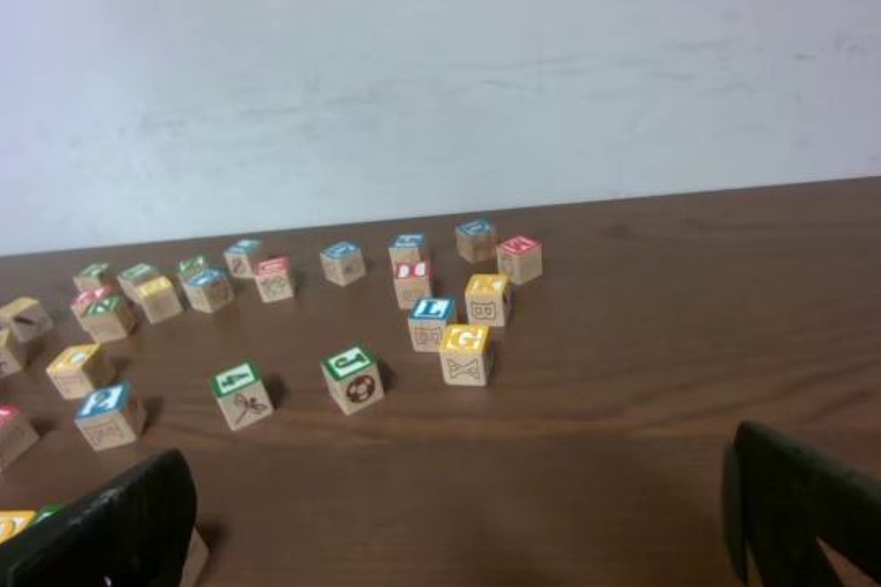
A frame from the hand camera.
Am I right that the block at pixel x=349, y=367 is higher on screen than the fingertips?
yes
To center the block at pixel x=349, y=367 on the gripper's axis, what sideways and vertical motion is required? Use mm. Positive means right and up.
(-65, -120)
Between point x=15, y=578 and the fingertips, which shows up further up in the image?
the fingertips
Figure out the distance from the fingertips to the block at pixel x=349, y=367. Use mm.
264
